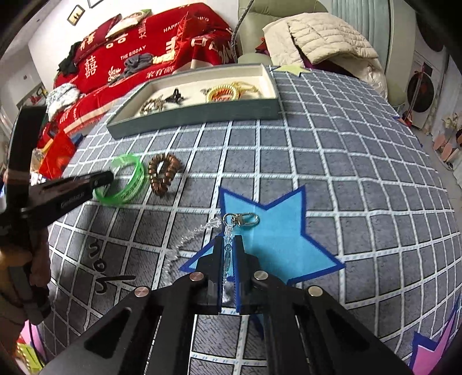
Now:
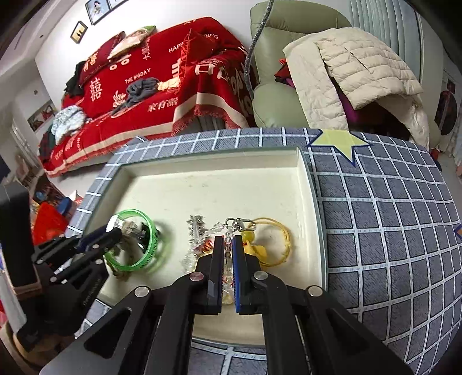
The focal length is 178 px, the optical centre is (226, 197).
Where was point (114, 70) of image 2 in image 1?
[110, 48]
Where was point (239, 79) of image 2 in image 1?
[225, 54]
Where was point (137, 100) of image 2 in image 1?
[134, 71]
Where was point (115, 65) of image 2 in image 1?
[111, 44]
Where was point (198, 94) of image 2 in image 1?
[193, 60]
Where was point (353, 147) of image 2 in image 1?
[301, 73]
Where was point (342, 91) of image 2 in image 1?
[303, 53]
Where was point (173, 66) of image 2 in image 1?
[167, 44]
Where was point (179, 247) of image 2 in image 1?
[195, 100]
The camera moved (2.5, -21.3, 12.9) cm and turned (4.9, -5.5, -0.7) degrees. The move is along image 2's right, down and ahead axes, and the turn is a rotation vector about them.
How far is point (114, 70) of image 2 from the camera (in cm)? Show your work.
Same point in image 1: (110, 48)
Lens distortion: too large to triangulate
Estimated depth ≈ 112.3 cm
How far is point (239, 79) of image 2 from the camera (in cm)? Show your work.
Same point in image 1: (225, 54)
Lens distortion: too large to triangulate
Estimated depth ≈ 81.9 cm
